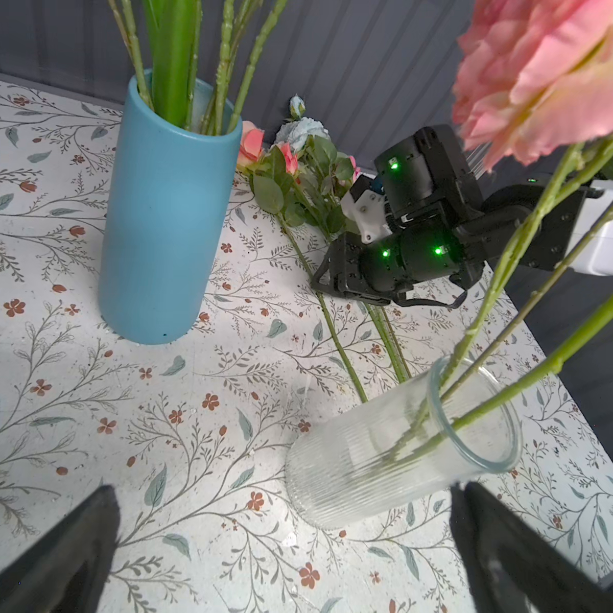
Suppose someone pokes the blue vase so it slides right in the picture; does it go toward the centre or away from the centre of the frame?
Toward the centre.
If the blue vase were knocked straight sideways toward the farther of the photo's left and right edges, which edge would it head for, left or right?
Right.
